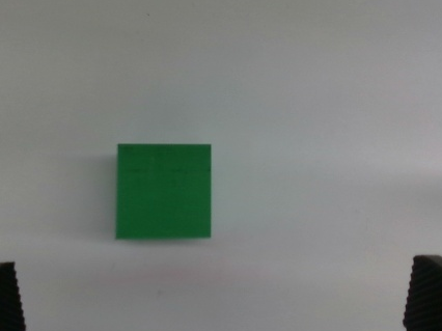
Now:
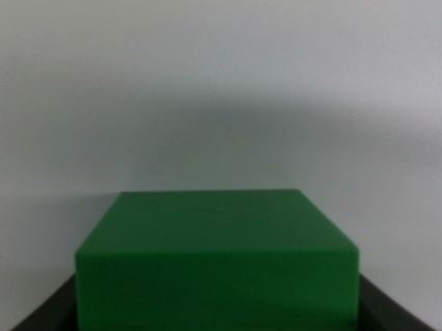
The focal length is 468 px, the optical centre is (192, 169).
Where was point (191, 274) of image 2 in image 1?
[155, 155]
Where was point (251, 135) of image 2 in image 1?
[179, 126]
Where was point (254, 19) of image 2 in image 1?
[178, 79]
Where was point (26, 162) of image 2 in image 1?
[81, 140]
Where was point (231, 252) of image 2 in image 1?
[168, 147]
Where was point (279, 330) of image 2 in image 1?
[187, 175]
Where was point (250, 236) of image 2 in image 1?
[176, 147]
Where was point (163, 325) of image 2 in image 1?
[145, 174]
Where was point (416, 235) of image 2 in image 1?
[254, 168]
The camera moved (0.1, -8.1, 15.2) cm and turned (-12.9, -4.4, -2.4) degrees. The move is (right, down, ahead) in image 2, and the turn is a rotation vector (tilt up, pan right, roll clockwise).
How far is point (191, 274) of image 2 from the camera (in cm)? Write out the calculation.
In image 1: (155, 155)
Lens distortion: small
Without the rotation = (155, 155) rotated by (12.9, 4.4, 2.4) degrees = (193, 46)
Parallax in y = 46 − 274 = -228 px
Pixels from centre = 46 − 169 = -123 px
Depth = (focal length × move down − pixels from centre × move ahead) ÷ parallax = (468 × (-8.1) − (-123) × 15.2) ÷ (-228) = (-3790.8 − (-1869.6)) ÷ (-228) = -1921.2 ÷ (-228) = 8.4 cm
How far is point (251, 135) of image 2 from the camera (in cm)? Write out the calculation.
In image 1: (179, 126)
Lens distortion: small
Without the rotation = (179, 126) rotated by (12.9, 4.4, 2.4) degrees = (220, 16)
Parallax in y = 16 − 135 = -119 px
Pixels from centre = 16 − 169 = -153 px
Depth = (focal length × move down − pixels from centre × move ahead) ÷ parallax = (468 × (-8.1) − (-153) × 15.2) ÷ (-119) = (-3790.8 − (-2325.6)) ÷ (-119) = -1465.2 ÷ (-119) = 12.3 cm
